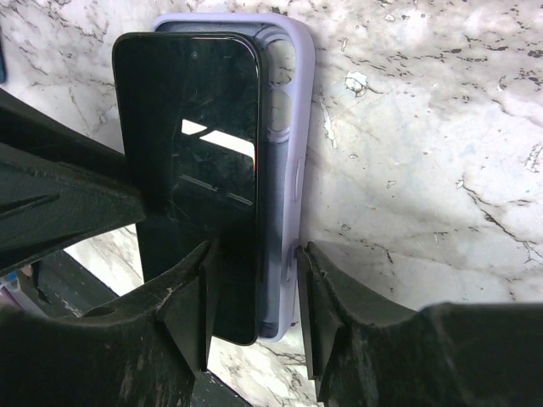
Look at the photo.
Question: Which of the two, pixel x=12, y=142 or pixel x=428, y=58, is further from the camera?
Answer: pixel x=12, y=142

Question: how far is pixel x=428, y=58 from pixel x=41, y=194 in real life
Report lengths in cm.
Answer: 15

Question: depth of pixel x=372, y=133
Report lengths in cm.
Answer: 12

